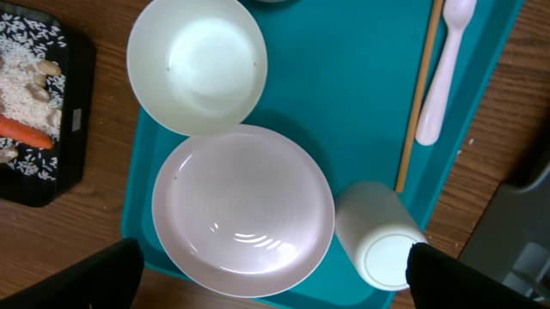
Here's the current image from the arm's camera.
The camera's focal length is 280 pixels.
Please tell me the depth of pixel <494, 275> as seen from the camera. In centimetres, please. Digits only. 25.2
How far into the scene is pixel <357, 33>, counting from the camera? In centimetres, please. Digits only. 25.6
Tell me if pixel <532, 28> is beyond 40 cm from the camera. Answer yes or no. No.
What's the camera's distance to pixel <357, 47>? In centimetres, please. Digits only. 25.9
